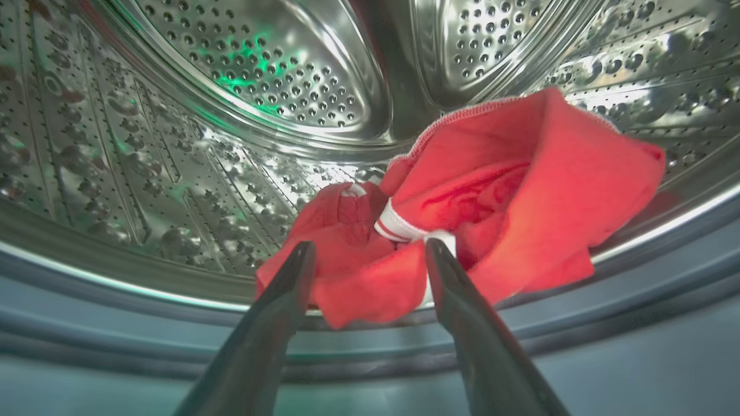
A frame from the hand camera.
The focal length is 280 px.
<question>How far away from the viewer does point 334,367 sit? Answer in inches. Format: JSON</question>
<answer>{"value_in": 5.2}</answer>
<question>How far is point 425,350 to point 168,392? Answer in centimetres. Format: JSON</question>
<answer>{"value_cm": 11.1}</answer>
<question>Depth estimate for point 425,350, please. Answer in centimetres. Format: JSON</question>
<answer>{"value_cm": 13.4}</answer>
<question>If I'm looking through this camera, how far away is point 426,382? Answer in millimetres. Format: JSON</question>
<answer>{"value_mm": 125}</answer>
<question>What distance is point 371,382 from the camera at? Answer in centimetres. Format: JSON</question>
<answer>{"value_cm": 12.7}</answer>
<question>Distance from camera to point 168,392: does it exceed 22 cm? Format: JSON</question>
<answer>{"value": false}</answer>
